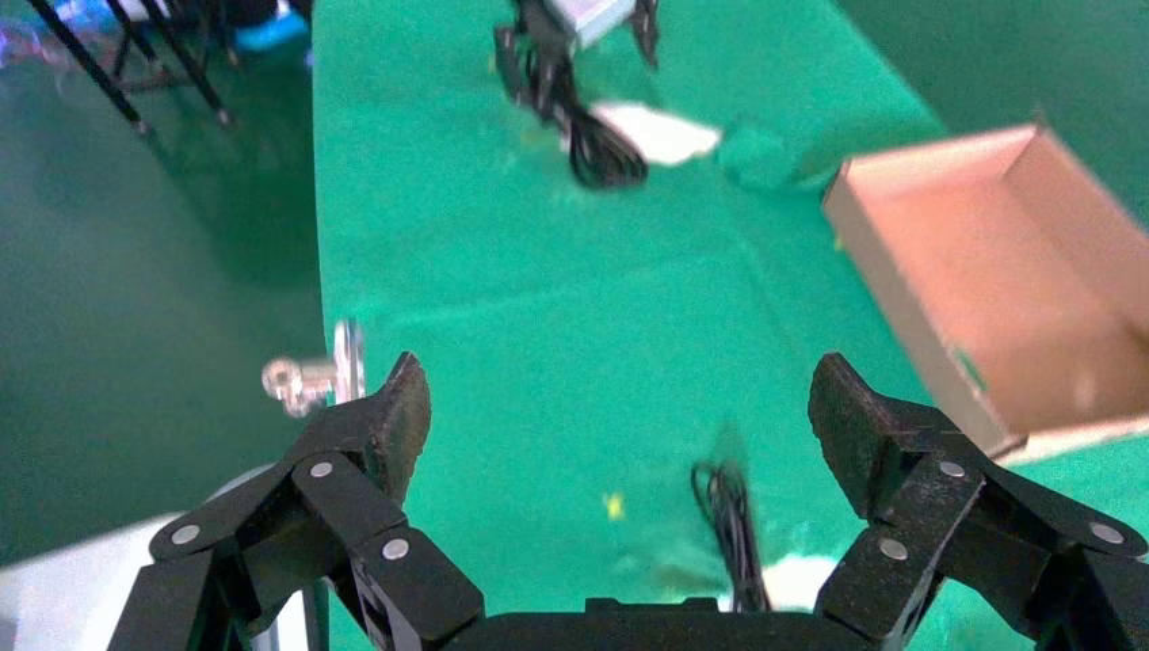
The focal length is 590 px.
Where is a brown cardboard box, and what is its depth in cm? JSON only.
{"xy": [999, 250], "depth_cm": 47.3}
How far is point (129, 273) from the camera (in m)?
1.276
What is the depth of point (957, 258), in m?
0.468
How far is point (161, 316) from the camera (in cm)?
121.4
